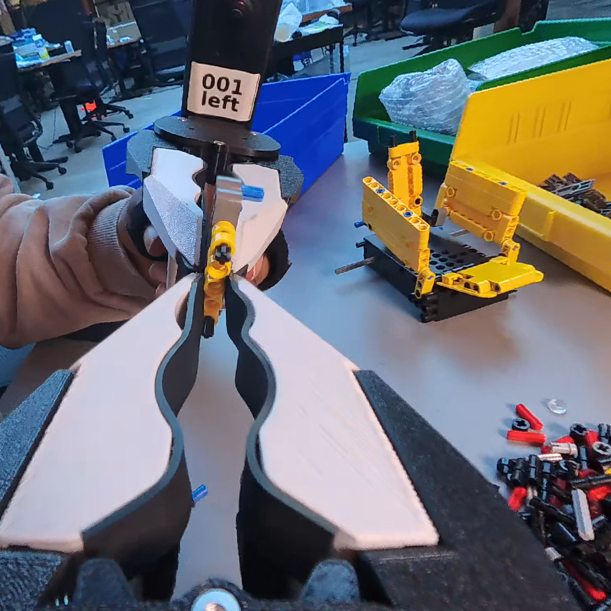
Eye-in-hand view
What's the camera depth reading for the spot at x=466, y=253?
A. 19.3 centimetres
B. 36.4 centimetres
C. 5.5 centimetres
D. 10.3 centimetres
B. 36.4 centimetres
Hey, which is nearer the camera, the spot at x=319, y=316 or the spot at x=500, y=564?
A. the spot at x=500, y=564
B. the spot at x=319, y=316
A. the spot at x=500, y=564
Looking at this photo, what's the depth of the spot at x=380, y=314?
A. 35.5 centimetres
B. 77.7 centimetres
A. 35.5 centimetres
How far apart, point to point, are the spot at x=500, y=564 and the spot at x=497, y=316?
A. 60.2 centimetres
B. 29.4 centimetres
B. 29.4 centimetres
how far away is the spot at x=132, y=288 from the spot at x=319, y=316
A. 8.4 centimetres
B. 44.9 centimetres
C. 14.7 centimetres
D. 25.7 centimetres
C. 14.7 centimetres
